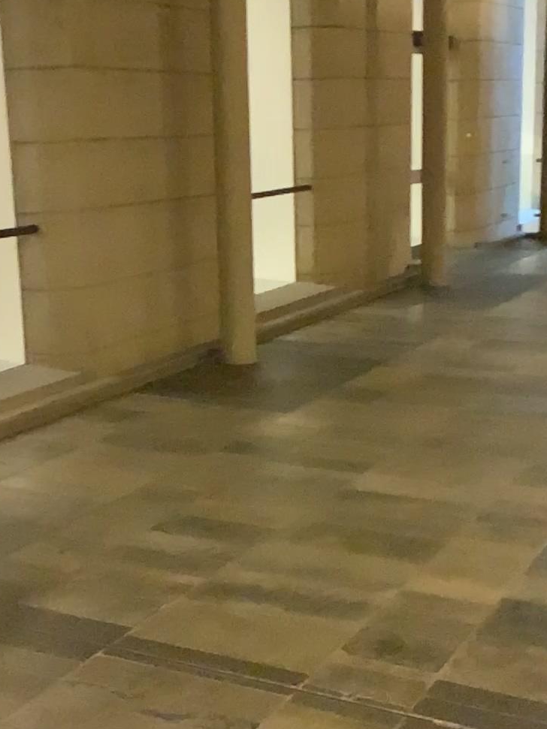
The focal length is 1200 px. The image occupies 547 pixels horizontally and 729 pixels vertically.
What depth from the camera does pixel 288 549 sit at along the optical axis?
4.11 meters

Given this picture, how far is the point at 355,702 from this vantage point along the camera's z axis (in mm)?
3061

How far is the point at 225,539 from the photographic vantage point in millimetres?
4230

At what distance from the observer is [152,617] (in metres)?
3.58

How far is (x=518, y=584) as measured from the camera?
3.79 meters

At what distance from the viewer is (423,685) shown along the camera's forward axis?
124 inches

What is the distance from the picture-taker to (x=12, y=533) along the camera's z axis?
171 inches

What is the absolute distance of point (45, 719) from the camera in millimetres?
2980
